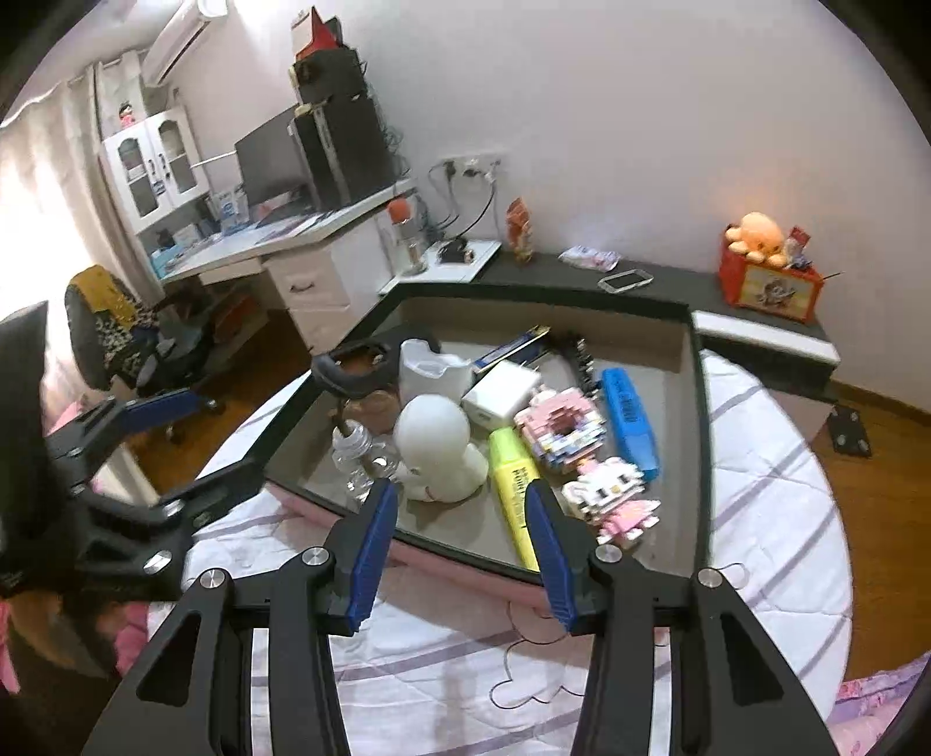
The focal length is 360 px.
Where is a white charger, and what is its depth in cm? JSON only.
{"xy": [500, 390], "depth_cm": 25.7}
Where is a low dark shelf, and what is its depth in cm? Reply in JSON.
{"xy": [668, 278], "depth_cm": 94.5}
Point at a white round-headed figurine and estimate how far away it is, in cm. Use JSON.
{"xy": [436, 442], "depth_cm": 18.8}
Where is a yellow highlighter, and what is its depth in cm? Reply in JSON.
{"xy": [512, 483], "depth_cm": 21.0}
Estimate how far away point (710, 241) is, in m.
0.877
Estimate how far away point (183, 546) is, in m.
0.093
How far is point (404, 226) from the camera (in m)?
1.031
